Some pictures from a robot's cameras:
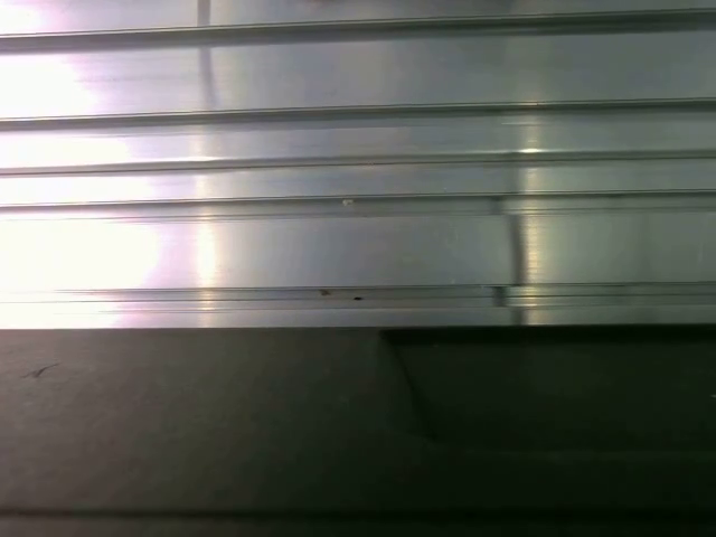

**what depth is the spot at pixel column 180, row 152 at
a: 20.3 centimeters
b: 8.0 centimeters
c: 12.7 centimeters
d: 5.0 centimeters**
a

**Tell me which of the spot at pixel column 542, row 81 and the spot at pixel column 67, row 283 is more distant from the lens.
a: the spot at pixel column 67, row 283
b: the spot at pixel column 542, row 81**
a

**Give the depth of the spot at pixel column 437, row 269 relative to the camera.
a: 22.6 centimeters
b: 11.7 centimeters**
a

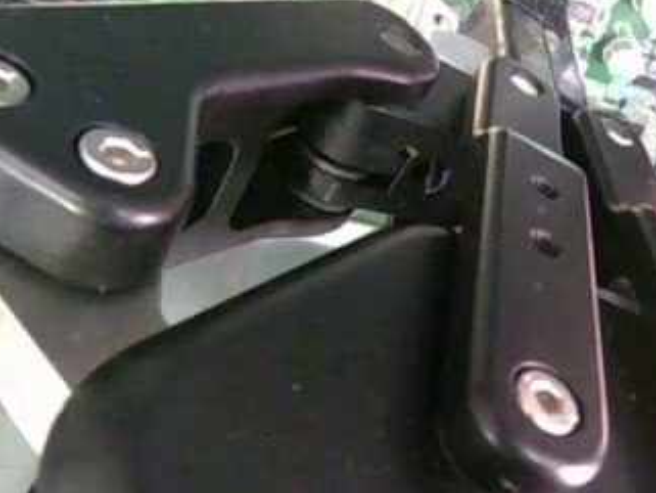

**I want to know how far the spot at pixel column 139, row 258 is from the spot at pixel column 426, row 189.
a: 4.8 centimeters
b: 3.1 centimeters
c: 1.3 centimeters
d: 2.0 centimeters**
a

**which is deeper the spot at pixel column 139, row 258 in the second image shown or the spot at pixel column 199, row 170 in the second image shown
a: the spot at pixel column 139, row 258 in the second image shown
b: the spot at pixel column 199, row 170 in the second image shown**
b

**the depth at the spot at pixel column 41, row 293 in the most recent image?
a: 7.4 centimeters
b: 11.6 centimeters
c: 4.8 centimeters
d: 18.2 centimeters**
a

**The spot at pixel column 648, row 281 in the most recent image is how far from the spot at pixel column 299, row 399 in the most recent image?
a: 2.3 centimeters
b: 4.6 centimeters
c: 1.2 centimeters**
b

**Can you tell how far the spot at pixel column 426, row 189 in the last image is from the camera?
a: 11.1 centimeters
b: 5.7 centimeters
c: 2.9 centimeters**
a

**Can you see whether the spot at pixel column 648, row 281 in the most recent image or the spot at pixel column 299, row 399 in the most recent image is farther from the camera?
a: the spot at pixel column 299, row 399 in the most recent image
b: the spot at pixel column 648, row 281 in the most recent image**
b

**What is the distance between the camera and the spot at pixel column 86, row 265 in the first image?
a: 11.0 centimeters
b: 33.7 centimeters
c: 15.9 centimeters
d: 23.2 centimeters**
d

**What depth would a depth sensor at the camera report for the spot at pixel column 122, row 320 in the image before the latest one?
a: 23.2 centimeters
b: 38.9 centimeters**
a

